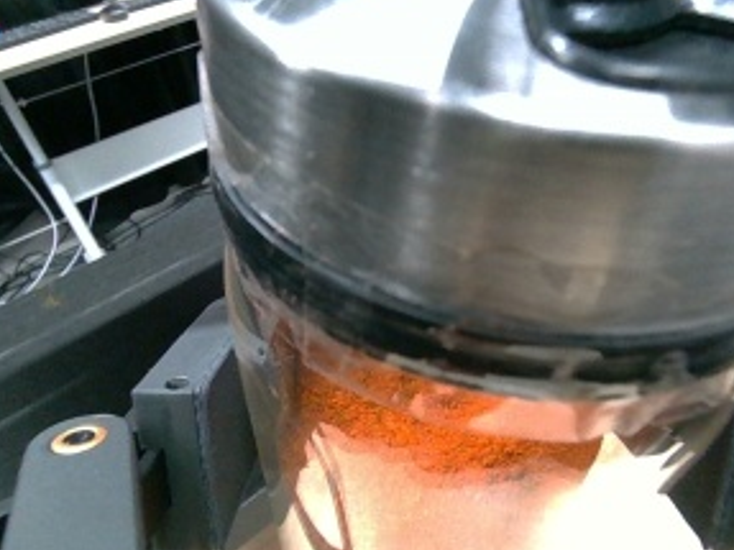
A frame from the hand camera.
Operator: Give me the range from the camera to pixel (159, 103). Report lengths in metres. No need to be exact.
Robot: About 1.88 m
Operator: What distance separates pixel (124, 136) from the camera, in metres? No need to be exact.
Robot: About 1.84 m
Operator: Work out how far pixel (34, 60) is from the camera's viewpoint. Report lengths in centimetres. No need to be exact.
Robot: About 128 cm
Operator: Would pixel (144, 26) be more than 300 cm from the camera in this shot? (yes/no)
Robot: No
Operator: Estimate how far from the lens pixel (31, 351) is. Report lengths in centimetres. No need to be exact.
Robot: About 25 cm
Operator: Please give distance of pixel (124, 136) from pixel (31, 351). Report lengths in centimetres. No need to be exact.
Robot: About 178 cm
